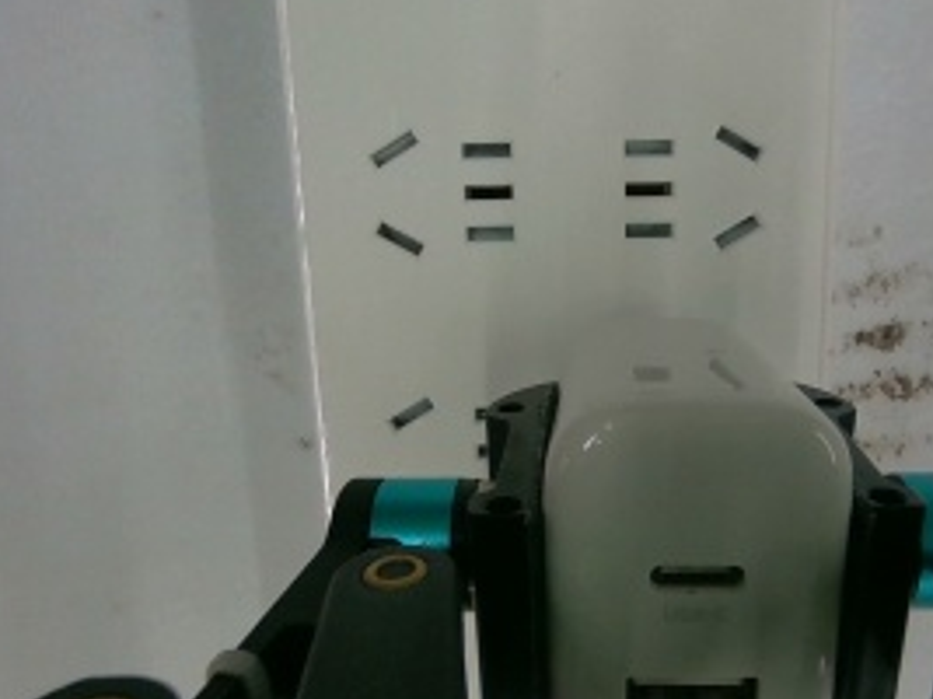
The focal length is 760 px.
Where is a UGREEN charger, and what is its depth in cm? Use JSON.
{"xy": [700, 459], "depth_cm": 7.4}
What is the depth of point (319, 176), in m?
0.118
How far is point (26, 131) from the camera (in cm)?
14.1
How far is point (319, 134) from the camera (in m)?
0.117
